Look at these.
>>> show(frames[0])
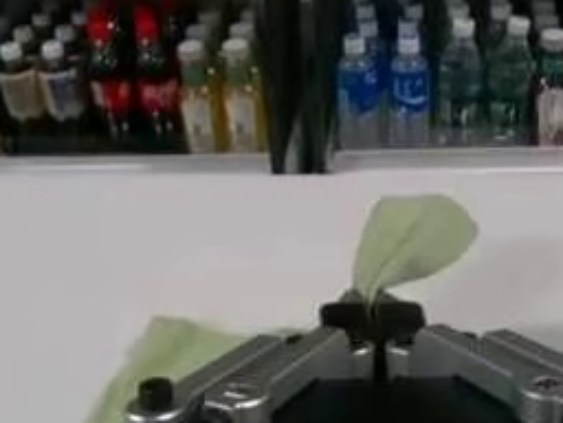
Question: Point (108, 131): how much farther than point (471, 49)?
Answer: Approx. 16.7 cm.

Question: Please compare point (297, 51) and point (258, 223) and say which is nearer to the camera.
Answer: Point (258, 223).

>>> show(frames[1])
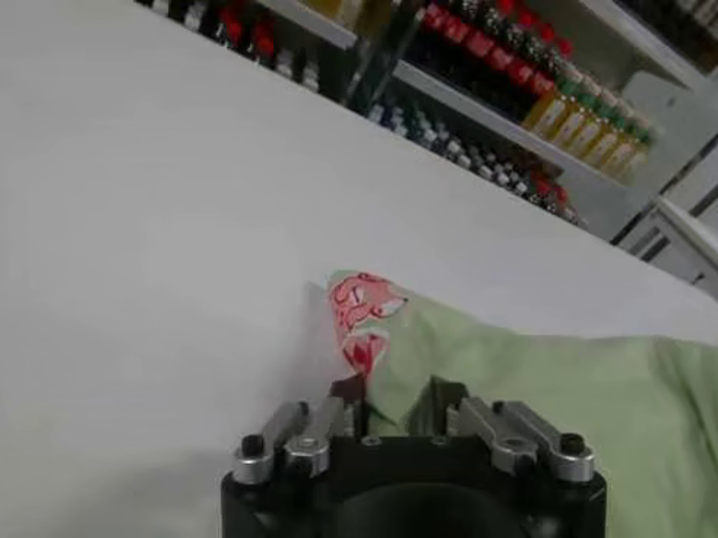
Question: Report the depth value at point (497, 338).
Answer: Approx. 31.6 cm.

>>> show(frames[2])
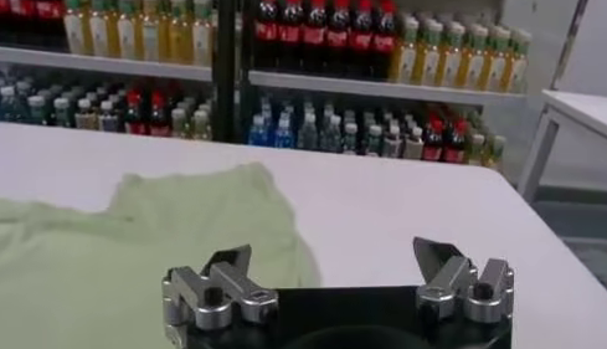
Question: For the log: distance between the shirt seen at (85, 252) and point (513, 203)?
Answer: Approx. 48.6 cm.

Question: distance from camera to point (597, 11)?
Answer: Approx. 163.6 cm.

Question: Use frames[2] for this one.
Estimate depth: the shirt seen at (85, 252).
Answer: Approx. 37.2 cm.

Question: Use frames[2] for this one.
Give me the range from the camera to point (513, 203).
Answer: Approx. 51.8 cm.

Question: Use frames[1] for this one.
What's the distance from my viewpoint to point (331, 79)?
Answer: Approx. 120.5 cm.

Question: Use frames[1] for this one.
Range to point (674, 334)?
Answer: Approx. 54.9 cm.

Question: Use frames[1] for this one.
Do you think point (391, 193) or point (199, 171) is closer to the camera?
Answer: Point (199, 171).

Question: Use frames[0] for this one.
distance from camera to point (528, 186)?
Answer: Approx. 36.4 cm.

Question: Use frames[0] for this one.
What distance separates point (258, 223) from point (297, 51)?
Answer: Approx. 68.6 cm.

